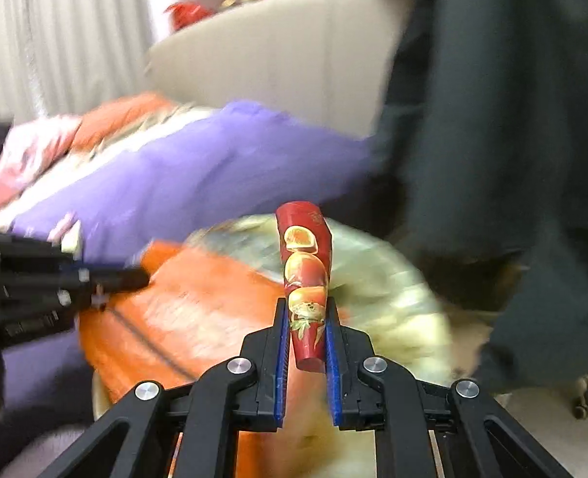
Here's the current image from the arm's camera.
Operator: Depth comparison between the point at 425,325 and the red snack wrapper located at 305,275: which is farther? Return JSON.
Robot: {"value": "point at 425,325"}
Operator: Please report the distance between the lens and the pale yellow bag located at 380,295. (Unit: metres) Return JSON.
Robot: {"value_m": 0.198}
Operator: Which is farther away in this picture, the point at 277,86 or the point at 84,36? Return JSON.
Robot: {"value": "point at 84,36"}
Operator: If I'm looking through this camera, how far away is the point at 265,320? (Unit: metres) Return JSON.
Robot: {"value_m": 0.149}
Operator: What's the depth to the point at 342,75? (Unit: metres) Return JSON.
Robot: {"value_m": 0.530}
